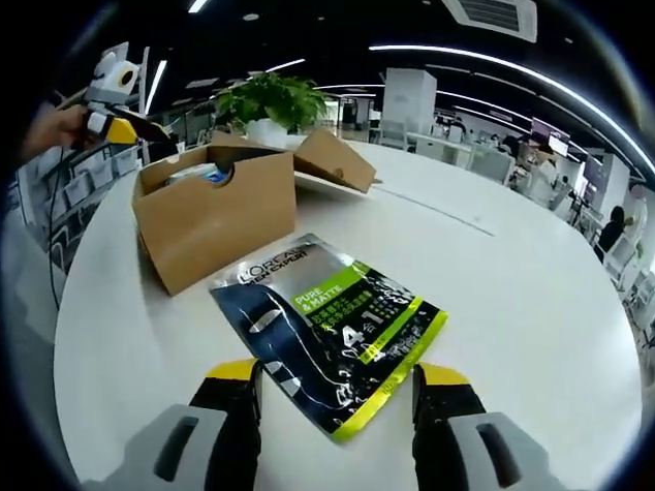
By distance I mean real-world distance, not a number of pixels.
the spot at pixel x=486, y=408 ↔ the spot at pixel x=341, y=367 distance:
4in
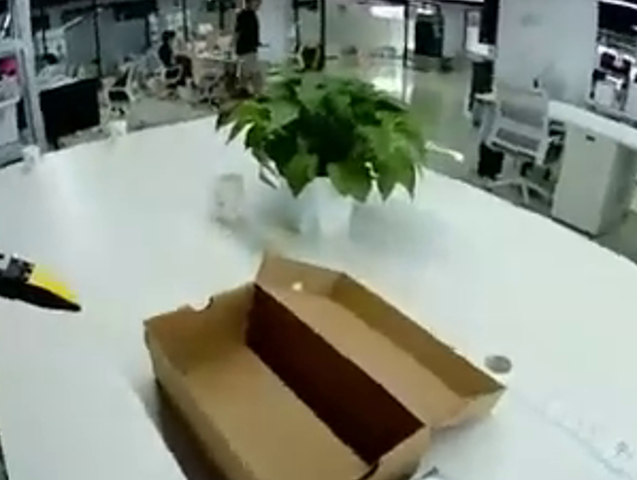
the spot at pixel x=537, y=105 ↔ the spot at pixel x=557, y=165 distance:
19in
